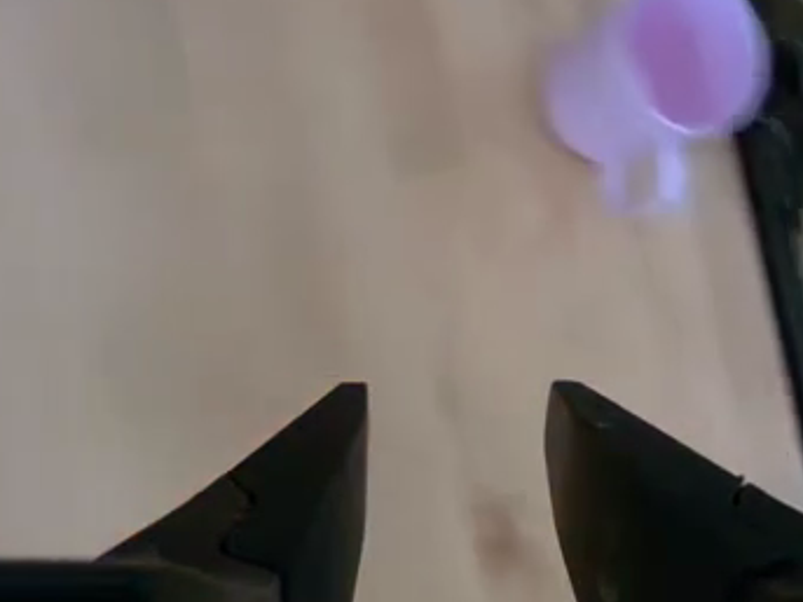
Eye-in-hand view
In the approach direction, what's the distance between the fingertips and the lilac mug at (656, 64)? 356 mm
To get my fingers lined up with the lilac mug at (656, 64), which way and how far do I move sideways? right: 146 mm
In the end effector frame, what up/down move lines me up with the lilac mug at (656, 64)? up: 25 mm
